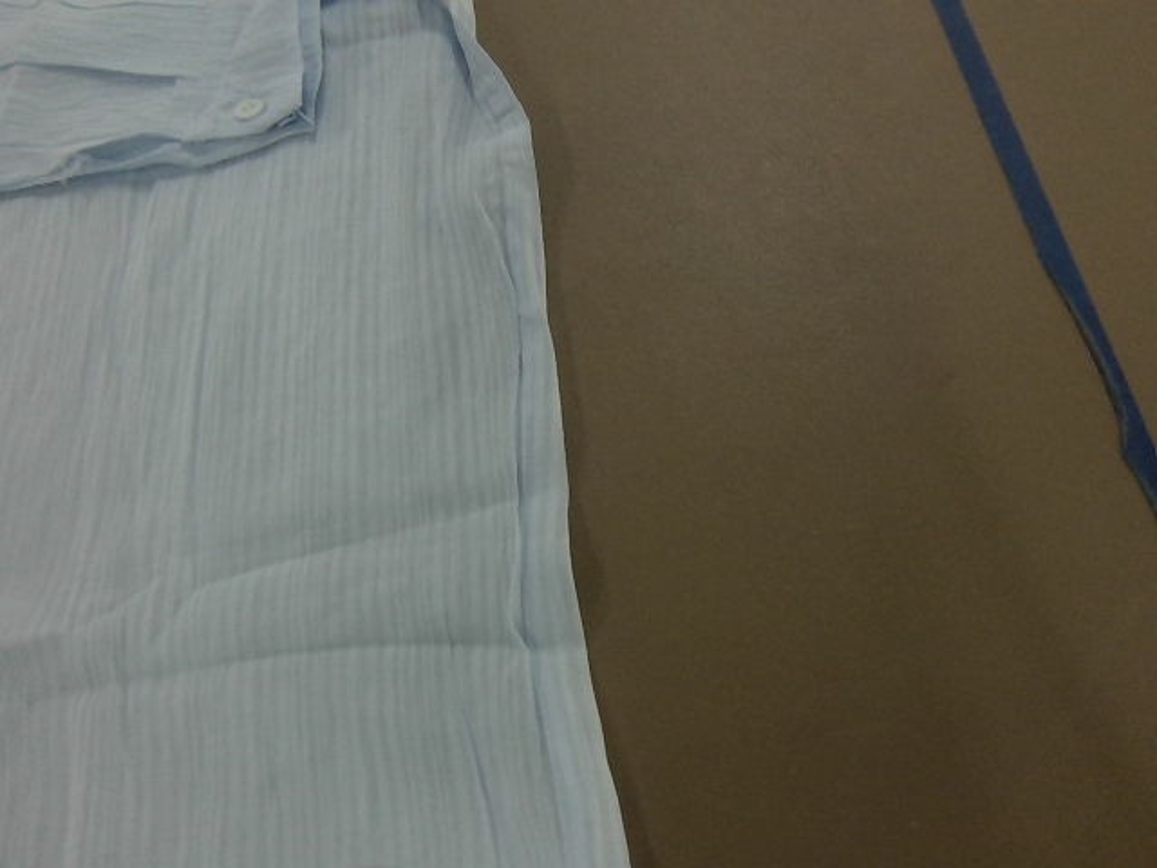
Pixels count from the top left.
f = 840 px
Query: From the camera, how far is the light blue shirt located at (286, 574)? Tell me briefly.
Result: Around 26.2 centimetres.
